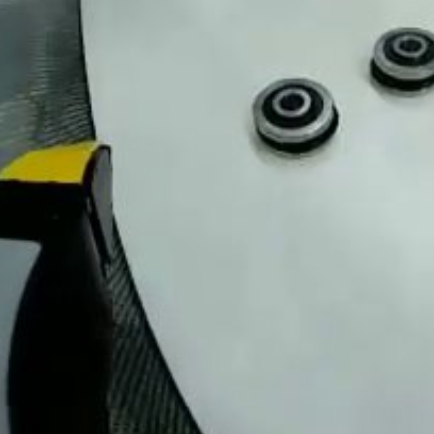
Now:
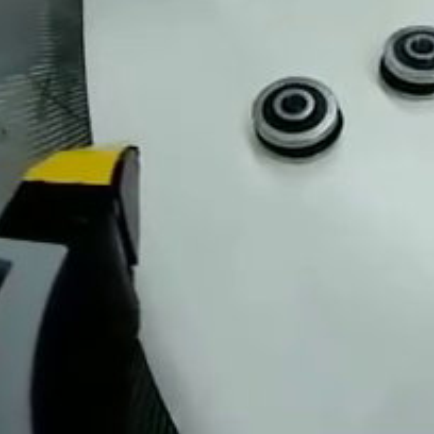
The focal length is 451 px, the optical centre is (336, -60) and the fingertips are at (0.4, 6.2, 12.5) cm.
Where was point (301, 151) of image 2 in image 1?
[300, 146]
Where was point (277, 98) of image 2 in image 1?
[276, 97]
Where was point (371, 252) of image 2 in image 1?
[373, 243]
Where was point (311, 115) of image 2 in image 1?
[308, 112]
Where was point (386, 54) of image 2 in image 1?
[375, 54]
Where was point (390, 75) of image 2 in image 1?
[380, 73]
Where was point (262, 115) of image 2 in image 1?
[262, 113]
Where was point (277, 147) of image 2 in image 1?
[277, 143]
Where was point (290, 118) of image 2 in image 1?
[288, 115]
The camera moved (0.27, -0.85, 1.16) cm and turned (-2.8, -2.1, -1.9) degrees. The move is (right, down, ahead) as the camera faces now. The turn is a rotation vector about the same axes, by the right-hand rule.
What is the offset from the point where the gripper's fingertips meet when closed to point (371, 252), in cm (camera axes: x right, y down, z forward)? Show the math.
Same point in image 1: (373, 243)
Lens distortion: too large to triangulate
Depth by eye ≈ 15.6 cm
Right of the camera ≈ 1.5 cm
Down from the camera ≈ 13.1 cm
Offset = (right, down, depth) − fingertips = (1.5, 13.1, 15.6) − (0.4, 6.2, 12.5) = (1.1, 6.9, 3.1) cm
Between the fingers? no
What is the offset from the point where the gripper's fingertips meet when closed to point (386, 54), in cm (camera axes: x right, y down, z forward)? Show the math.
Same point in image 1: (375, 54)
Lens distortion: small
Without the rotation = (375, 54) rotated by (2.8, 2.1, 1.9) degrees = (388, 33)
Shift in y = 33 − 54 = -21 px
Pixels from centre = 33 − (-60) = 93 px
Depth = (focal length × move down − pixels from centre × move ahead) / shift = (451 × (-0.85) − 93 × 1.16) / (-21) = (-383.35 − 107.88) / (-21) = -491.23 / (-21) = 23.4 cm
Right of the camera ≈ 2.7 cm
Down from the camera ≈ 6.1 cm
Offset = (right, down, depth) − fingertips = (2.7, 6.1, 23.4) − (0.4, 6.2, 12.5) = (2.3, -0.1, 10.9) cm
Between the fingers? no
